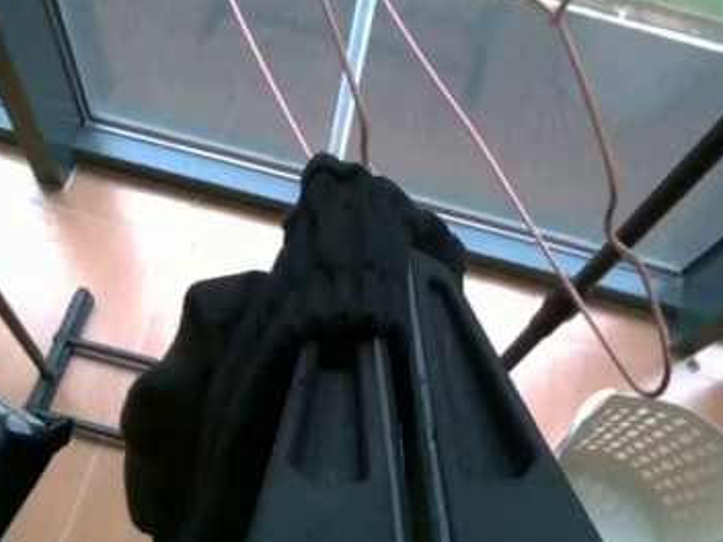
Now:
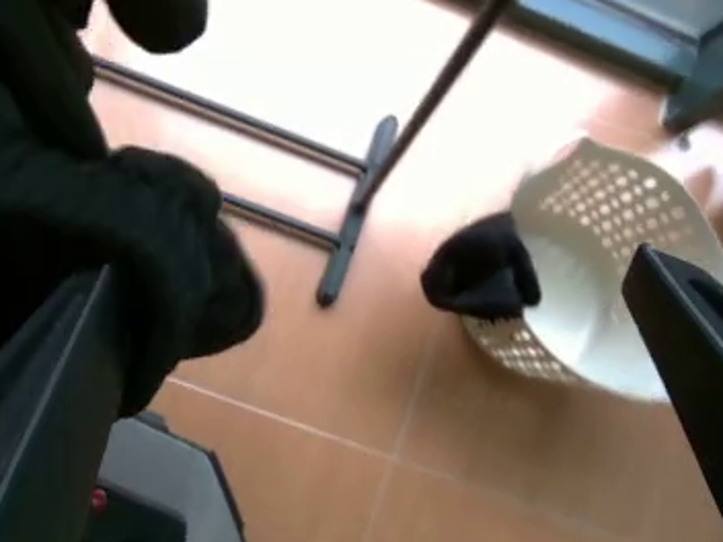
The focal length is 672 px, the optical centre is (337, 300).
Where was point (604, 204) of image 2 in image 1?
[638, 441]
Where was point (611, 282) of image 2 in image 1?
[660, 514]
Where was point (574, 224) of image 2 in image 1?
[611, 459]
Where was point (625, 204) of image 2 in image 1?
[658, 440]
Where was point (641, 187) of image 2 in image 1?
[672, 426]
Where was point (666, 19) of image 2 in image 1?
[648, 260]
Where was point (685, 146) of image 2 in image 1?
[694, 367]
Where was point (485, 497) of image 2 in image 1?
out of view
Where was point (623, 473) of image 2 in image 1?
out of view
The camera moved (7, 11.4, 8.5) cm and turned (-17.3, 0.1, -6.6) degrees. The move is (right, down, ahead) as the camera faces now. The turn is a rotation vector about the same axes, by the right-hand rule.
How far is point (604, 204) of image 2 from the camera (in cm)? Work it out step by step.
In image 1: (638, 441)
Lens distortion: small
Without the rotation = (638, 441) rotated by (17.3, -0.1, 6.6) degrees = (623, 269)
Disparity in y = 269 - 204 = 65 px
Pixels from centre = 269 - 300 = -31 px
Depth = (focal length * move down - pixels from centre * move ahead) / disparity = (672 * 11.4 - (-31) * 8.5) / 65 = (7660.8 - (-263.5)) / 65 = 7924.3 / 65 = 121.9 cm
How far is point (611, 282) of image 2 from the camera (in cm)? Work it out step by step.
In image 1: (660, 514)
Lens distortion: small
Without the rotation = (660, 514) rotated by (17.3, -0.1, 6.6) degrees = (627, 338)
Disparity in y = 338 - 282 = 56 px
Pixels from centre = 338 - 300 = 38 px
Depth = (focal length * move down - pixels from centre * move ahead) / disparity = (672 * 11.4 - 38 * 8.5) / 56 = (7660.8 - 323) / 56 = 7337.8 / 56 = 131.0 cm
